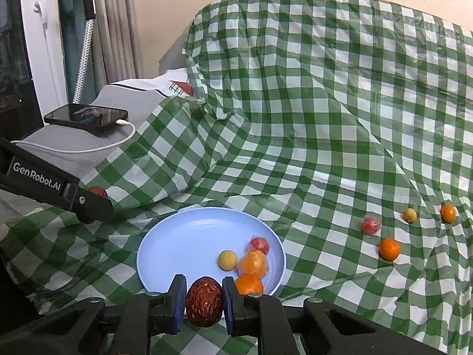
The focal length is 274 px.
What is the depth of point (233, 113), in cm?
64.6
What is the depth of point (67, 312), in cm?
7.8
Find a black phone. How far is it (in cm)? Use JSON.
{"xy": [86, 115], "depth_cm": 42.5}
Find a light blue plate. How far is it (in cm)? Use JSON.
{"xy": [185, 240], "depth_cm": 41.3}
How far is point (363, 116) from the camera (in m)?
0.526
